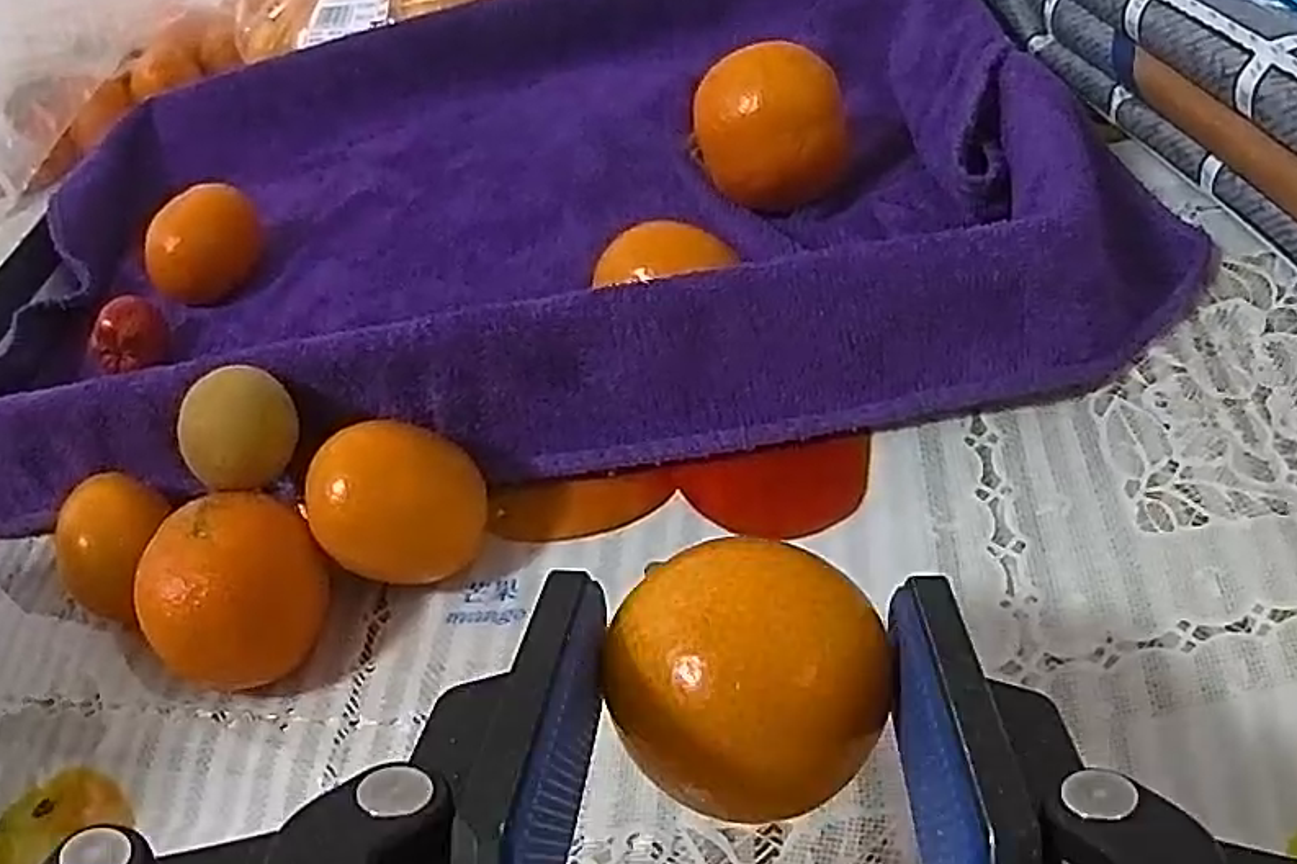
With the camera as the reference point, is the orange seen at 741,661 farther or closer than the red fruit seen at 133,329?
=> closer
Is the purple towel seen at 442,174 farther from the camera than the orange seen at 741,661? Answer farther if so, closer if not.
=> farther
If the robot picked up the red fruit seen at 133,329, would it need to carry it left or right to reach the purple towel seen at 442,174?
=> right
